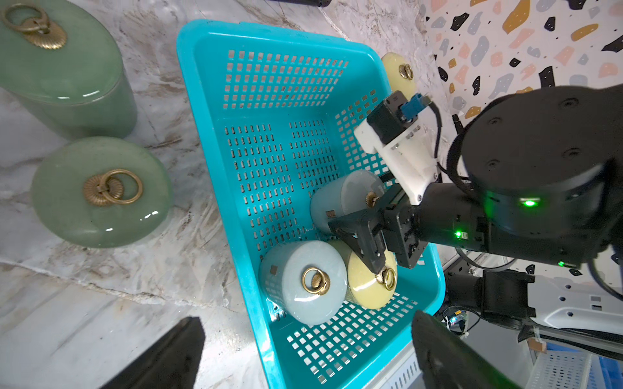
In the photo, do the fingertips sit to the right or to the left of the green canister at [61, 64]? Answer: right
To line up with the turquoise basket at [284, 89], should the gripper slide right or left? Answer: left
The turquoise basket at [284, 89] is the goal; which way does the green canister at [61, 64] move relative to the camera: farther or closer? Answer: farther
